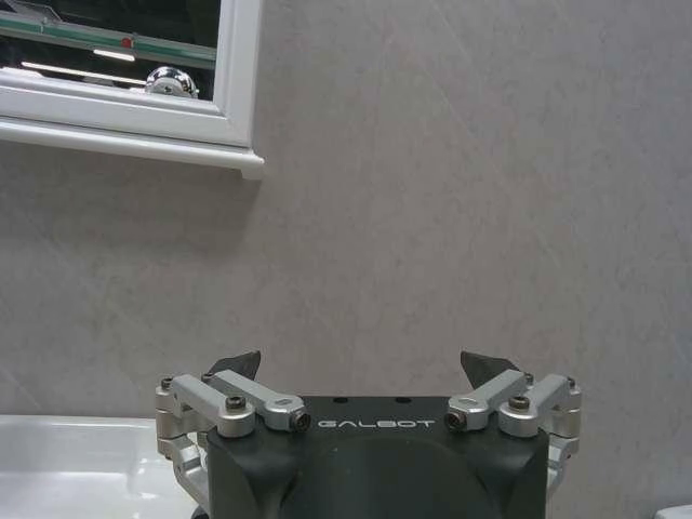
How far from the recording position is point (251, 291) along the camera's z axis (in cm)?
63.1

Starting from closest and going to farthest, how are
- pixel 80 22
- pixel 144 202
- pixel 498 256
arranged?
pixel 80 22 → pixel 144 202 → pixel 498 256

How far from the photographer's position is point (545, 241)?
708mm

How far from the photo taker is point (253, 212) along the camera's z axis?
62.3 cm

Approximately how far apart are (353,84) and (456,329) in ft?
1.385

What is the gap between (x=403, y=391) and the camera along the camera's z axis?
689mm

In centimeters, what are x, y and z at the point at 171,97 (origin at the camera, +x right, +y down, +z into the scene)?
(-20.1, -19.6, 49.6)

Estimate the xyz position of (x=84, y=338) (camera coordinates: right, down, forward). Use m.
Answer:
(-0.361, 0.108, 0.589)

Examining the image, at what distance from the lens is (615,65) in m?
0.712

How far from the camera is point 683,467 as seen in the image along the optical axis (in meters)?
0.775

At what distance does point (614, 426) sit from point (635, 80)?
614 mm

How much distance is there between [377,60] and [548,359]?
57.3cm

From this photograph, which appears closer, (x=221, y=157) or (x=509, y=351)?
(x=221, y=157)

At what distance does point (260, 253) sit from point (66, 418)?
352mm

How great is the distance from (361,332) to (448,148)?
32.4cm

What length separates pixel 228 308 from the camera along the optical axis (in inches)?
24.65

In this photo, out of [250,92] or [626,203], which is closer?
[250,92]

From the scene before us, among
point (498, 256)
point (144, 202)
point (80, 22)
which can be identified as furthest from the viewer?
point (498, 256)

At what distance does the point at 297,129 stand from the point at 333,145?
0.191ft

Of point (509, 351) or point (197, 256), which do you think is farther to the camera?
point (509, 351)

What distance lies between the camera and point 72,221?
1.894 feet

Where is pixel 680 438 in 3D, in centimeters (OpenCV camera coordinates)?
(63.2, 32.7, 77.1)

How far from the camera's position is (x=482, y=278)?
0.693 metres
